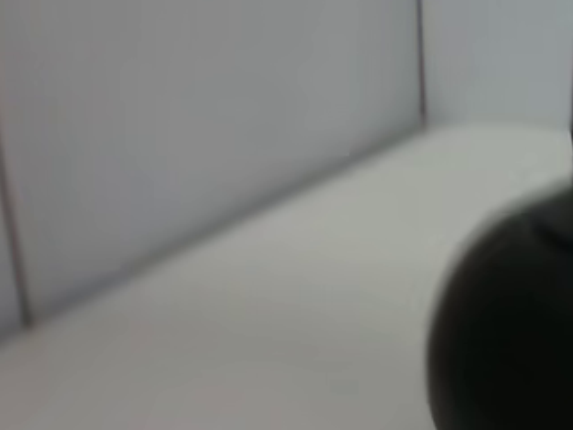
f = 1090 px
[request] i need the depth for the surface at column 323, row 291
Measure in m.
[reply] Roughly 0.513 m from the viewpoint.
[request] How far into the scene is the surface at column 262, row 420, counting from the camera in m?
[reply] That's 0.391 m.
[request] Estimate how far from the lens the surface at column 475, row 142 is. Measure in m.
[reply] The surface at column 475, row 142 sits about 0.769 m away.
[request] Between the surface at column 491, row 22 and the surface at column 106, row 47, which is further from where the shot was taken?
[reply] The more distant is the surface at column 491, row 22.
